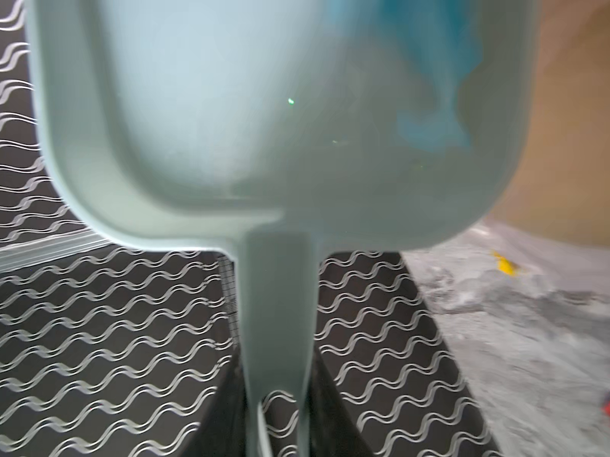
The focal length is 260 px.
(1) Let me know the depth of point 35,237. Measure in centimetres. Number only.
Solution: 51.5
(2) What's the distance from my viewpoint to point 39,283 (centimetres)? Number only.
Solution: 51.4
(3) Q: distance between point 459,304 and point 418,298 (centimetres)? Number only.
Solution: 16.3
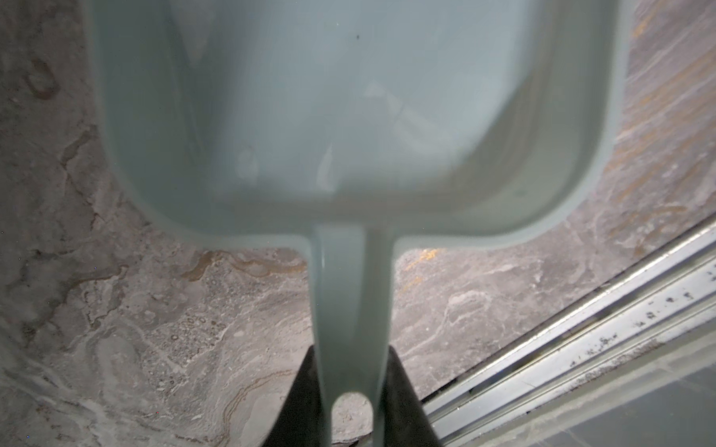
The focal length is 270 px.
(4) Let me know the depth of point 179,372. Measure in centimetres. Number only.
Solution: 18.6
(5) What's the distance from my viewpoint to point 586,199 (centimetres)? Number only.
Solution: 11.5
(6) Q: distance between point 586,199 and point 187,444 (centimetres)? Number only.
Solution: 33.2
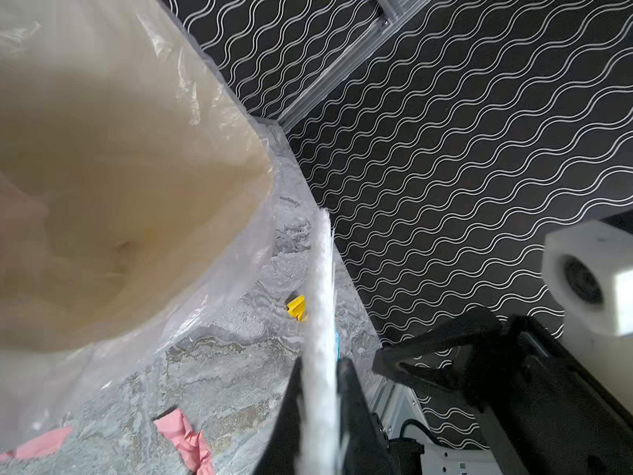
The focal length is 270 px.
(7) Let me know the depth of point 421,116. Measure in centimetres. Number only.
Solution: 62.3
(8) What's the distance from my viewpoint to point 428,71 (centimetres)? Number only.
Solution: 59.8
(9) Q: distance between point 113,359 and point 103,33 (centimetres)? Number only.
Solution: 22.4
